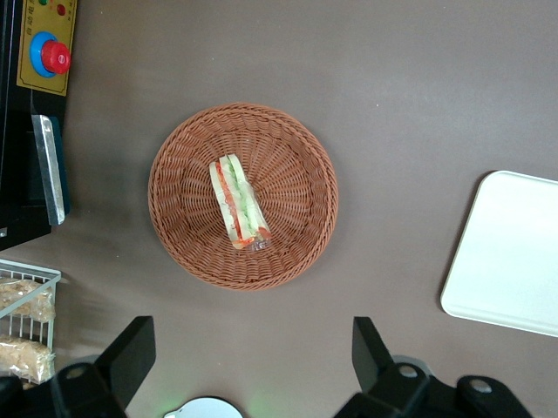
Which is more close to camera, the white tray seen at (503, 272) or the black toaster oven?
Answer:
The black toaster oven is closer.
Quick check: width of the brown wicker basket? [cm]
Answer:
About 29.1cm.
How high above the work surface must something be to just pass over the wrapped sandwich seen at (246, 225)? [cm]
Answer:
Its top is 10.9cm up.
